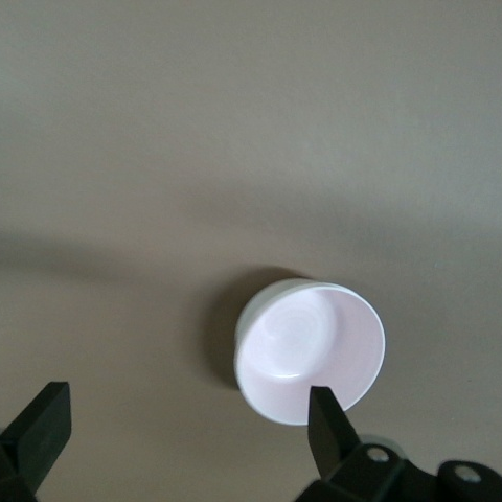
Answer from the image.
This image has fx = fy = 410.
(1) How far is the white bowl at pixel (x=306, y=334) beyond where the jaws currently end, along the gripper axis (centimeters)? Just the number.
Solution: 17.5
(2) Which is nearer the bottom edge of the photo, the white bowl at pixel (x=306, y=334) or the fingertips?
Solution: the fingertips
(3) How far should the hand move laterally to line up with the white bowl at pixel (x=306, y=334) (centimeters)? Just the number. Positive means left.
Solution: -8.7
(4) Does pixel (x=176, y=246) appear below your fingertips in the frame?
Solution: no
